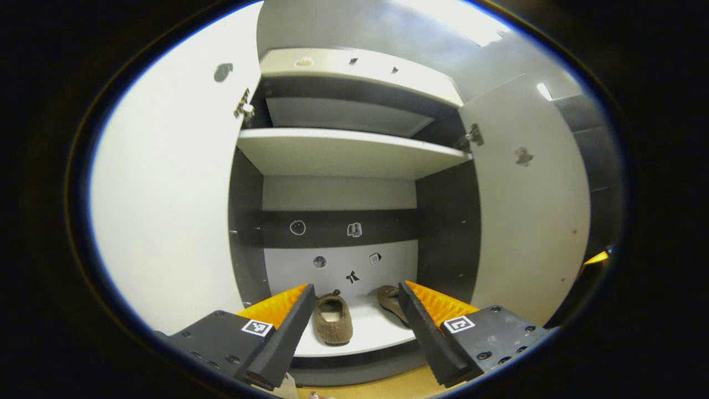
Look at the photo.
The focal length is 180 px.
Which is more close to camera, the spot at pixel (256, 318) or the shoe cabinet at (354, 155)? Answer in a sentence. Of the spot at pixel (256, 318) and the shoe cabinet at (354, 155), nearest the camera position is the spot at pixel (256, 318).
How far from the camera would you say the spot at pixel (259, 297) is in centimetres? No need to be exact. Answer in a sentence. The z-distance from the camera to the spot at pixel (259, 297) is 31 cm.
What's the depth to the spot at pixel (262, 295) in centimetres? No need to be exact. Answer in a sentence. The camera sees the spot at pixel (262, 295) at a depth of 33 cm.
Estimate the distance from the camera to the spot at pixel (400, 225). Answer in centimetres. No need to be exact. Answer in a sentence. Measured from the camera, the spot at pixel (400, 225) is 55 cm away.
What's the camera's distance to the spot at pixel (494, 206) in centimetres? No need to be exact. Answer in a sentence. Relative to the camera, the spot at pixel (494, 206) sits at a depth of 28 cm.
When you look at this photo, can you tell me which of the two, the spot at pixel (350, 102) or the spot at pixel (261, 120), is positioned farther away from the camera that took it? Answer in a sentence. Ranking the spot at pixel (350, 102) and the spot at pixel (261, 120) by depth, the farther comes out as the spot at pixel (350, 102).
